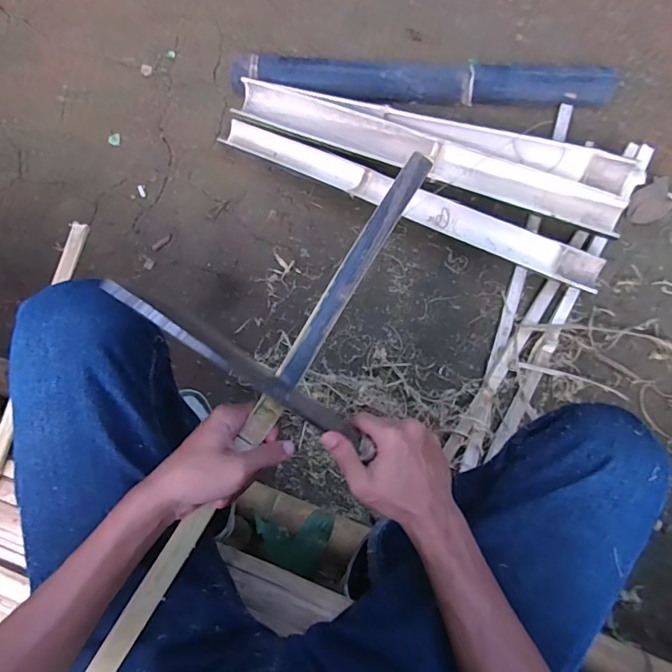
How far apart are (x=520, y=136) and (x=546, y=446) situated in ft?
2.92

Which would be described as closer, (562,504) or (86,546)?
(86,546)

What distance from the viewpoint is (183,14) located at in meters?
1.26

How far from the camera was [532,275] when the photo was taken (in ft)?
3.50

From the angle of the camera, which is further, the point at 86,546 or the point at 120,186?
the point at 120,186

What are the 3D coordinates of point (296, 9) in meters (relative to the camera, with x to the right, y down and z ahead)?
(-0.107, -0.864, 1.300)

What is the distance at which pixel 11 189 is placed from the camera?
3.696 feet

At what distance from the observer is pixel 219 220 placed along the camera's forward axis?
112.2 centimetres

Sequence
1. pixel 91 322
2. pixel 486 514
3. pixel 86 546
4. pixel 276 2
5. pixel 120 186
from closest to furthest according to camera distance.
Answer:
pixel 86 546, pixel 91 322, pixel 486 514, pixel 120 186, pixel 276 2

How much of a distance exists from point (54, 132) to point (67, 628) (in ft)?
3.92

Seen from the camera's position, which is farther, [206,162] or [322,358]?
[206,162]

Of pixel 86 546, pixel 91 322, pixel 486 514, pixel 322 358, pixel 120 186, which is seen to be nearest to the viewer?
pixel 86 546

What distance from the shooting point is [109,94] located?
119.8 cm

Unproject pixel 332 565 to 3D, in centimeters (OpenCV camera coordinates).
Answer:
(-0.7, 44.5, 90.1)

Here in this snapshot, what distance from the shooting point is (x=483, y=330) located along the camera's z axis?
1.05m

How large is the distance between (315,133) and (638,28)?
2.902 feet

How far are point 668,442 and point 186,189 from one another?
1198 millimetres

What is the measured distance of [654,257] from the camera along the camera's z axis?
109.0cm

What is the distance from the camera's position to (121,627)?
1.221ft

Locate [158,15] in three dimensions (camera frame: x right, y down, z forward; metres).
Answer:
(-0.462, -0.830, 1.263)

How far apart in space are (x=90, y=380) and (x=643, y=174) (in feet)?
4.01

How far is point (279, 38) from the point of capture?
1.28 m

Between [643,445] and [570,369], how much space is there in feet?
2.19
